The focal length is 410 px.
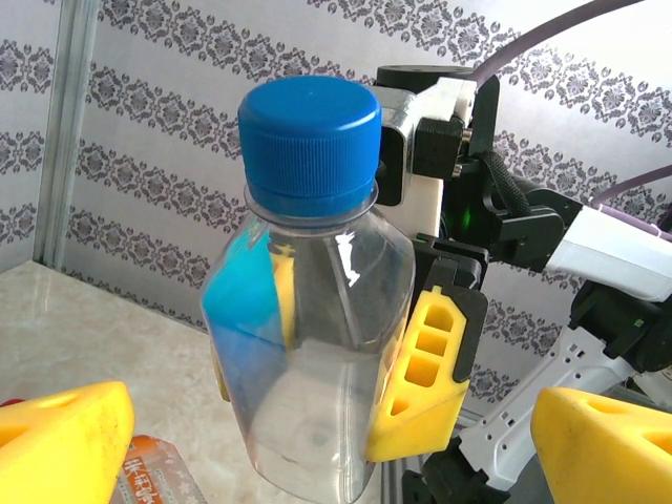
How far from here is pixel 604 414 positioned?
0.076 metres

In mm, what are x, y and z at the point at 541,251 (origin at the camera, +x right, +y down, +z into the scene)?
(142, -3, 276)

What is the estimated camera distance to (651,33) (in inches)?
23.19

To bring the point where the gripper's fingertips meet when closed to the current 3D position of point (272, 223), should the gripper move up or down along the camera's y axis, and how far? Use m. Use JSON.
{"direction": "up", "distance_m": 0.041}

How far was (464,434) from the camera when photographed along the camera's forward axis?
481mm

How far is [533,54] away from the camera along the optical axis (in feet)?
2.014

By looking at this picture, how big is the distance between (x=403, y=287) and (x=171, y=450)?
0.418 meters

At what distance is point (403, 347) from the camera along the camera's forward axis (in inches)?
5.91

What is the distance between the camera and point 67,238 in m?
0.807

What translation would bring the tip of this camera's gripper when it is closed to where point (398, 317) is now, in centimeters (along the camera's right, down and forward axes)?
(1.7, -1.8, 1.4)

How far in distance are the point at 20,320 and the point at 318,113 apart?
72.2 cm

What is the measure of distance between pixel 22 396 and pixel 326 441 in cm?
55.6

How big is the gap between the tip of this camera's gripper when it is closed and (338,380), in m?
0.012

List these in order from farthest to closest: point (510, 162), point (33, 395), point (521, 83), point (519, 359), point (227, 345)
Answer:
point (519, 359)
point (510, 162)
point (521, 83)
point (33, 395)
point (227, 345)

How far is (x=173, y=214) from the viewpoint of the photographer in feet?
2.504

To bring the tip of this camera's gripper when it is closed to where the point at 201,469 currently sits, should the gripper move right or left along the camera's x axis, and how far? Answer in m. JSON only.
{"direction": "left", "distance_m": 0.159}

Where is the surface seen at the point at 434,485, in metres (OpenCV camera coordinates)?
(0.124, 0.272, 0.483)

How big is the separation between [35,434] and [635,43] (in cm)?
79.8

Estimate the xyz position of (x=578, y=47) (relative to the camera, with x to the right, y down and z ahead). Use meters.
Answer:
(0.369, -0.308, 0.605)

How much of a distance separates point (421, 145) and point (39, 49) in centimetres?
73.3

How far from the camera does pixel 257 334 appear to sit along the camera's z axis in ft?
0.323

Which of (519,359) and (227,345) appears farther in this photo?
(519,359)

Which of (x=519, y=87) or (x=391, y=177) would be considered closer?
(x=391, y=177)

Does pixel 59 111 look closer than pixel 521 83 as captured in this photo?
No

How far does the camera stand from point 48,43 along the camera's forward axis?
0.643m

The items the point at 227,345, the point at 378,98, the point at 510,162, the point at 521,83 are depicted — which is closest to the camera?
the point at 227,345

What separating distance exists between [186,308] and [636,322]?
0.722m
